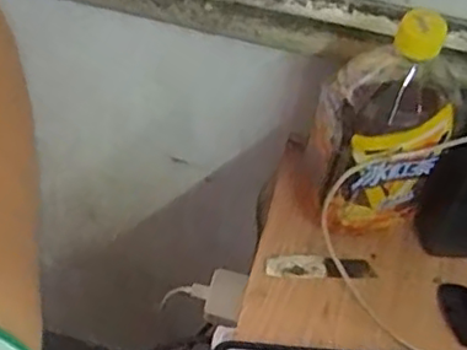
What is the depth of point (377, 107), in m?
0.521
